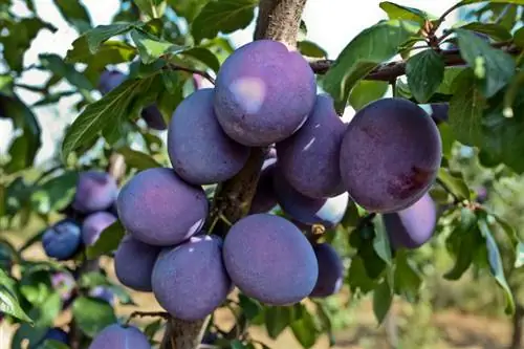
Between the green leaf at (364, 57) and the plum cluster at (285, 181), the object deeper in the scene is the plum cluster.
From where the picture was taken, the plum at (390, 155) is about 49 cm away.
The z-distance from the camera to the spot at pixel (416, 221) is 68 cm.
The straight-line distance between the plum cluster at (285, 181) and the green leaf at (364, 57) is 15 cm.
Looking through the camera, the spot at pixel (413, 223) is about 68 cm away.
